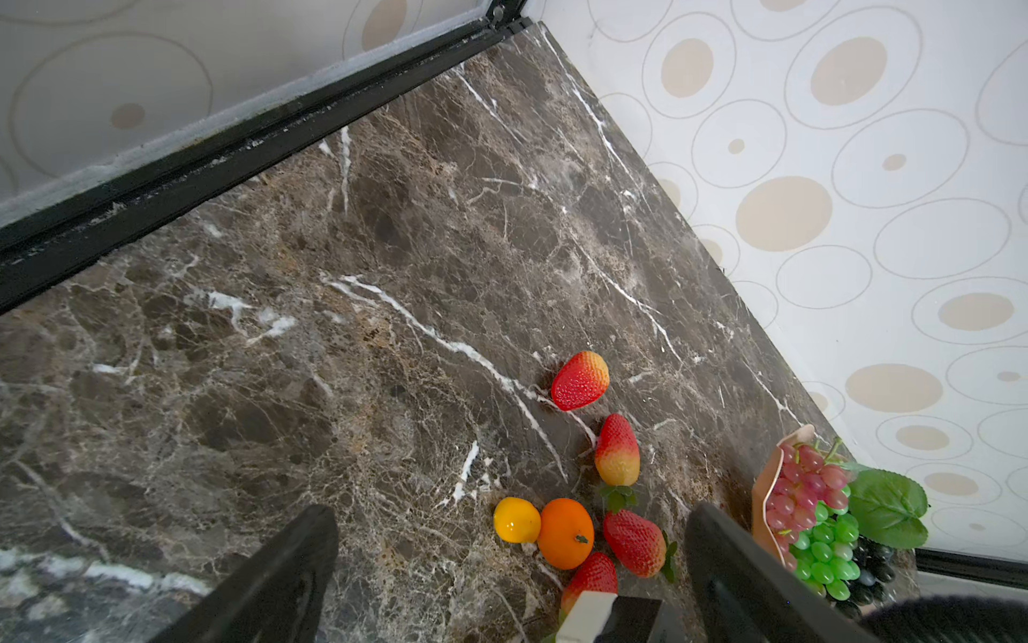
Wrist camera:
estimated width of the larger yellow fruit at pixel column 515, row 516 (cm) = 3.5
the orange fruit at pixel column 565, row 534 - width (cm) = 3.9
